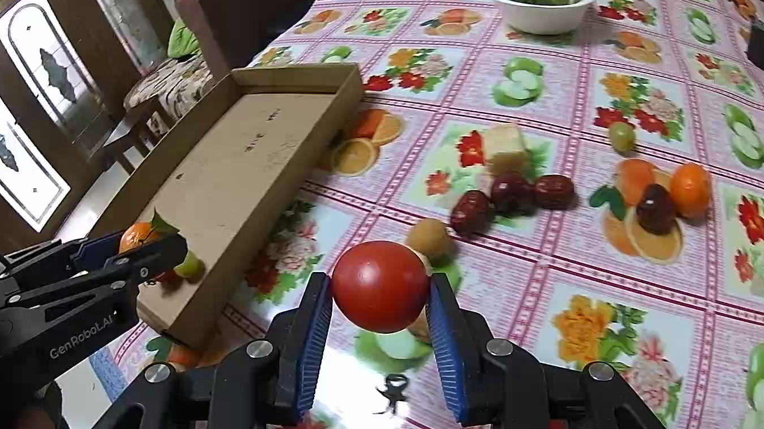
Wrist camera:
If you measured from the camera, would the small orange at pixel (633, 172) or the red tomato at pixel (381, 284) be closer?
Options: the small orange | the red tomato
the red tomato
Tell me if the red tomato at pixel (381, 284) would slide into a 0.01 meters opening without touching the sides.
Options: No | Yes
No
